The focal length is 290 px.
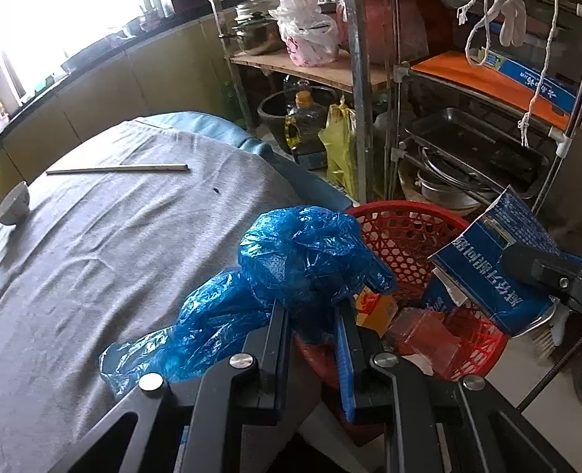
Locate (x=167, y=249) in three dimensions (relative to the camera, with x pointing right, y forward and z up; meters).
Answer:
(-0.131, 0.292, -0.014)

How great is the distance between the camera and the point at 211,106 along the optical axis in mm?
1501

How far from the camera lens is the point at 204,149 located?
374 millimetres

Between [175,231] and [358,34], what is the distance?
1.378 feet

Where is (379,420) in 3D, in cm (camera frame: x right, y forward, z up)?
(2.4, 6.6, -5.1)

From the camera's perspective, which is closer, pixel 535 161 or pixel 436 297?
pixel 436 297

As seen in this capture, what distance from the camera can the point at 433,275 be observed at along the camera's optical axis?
319mm

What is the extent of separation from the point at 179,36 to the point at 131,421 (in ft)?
5.428

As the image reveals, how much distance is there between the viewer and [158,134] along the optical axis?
0.485m

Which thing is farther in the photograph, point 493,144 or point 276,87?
point 276,87

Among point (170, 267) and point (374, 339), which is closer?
point (374, 339)

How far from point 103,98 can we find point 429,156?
1512 millimetres

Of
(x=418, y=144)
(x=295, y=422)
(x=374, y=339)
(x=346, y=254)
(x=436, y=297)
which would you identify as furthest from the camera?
(x=418, y=144)

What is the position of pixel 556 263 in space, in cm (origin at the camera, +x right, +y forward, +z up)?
(12.3, 9.3, -1.4)

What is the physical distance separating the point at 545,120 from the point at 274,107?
943mm

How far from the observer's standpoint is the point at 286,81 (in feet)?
3.073

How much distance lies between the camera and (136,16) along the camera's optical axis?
120.7cm

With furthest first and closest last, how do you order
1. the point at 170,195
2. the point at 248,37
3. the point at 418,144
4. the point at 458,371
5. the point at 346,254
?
the point at 248,37 → the point at 418,144 → the point at 170,195 → the point at 458,371 → the point at 346,254

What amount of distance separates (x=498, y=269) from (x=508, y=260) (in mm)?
11

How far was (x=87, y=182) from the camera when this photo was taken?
1.467ft

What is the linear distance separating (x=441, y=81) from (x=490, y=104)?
0.090 meters

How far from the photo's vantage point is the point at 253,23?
2.434 ft

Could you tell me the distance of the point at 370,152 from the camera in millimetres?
591
